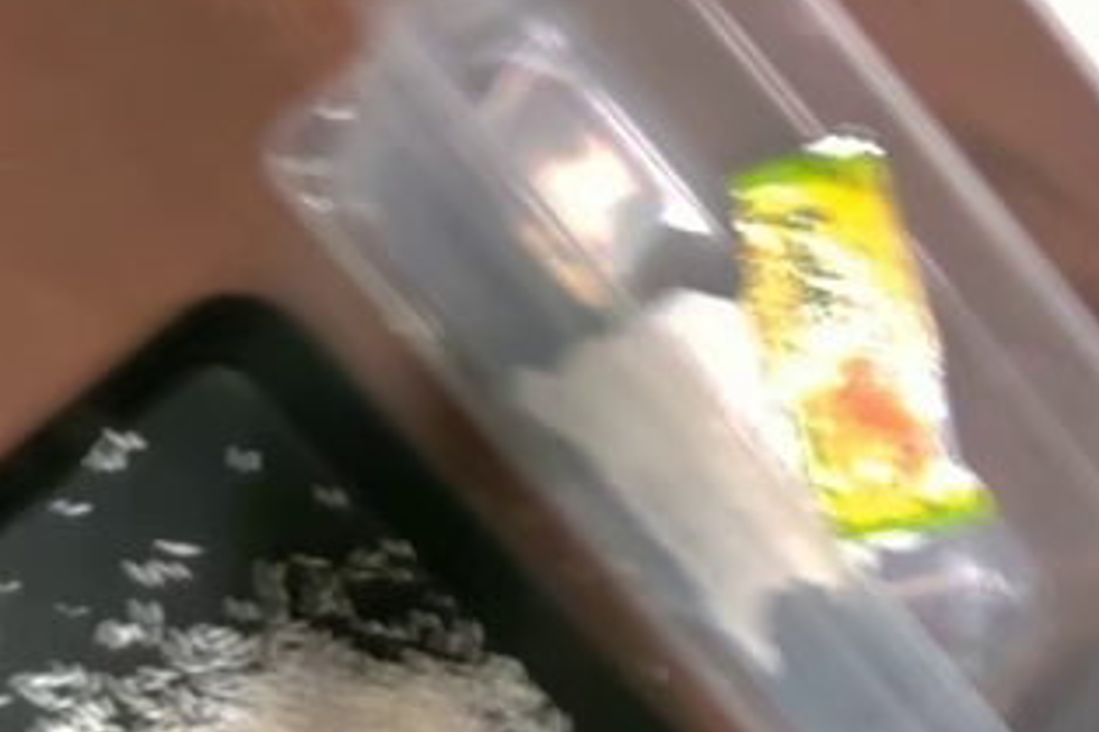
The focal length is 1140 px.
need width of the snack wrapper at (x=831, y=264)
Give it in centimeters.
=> 5.5 cm
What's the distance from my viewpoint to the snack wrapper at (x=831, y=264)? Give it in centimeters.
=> 37.0 cm
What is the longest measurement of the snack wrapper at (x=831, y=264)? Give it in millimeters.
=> 132 mm
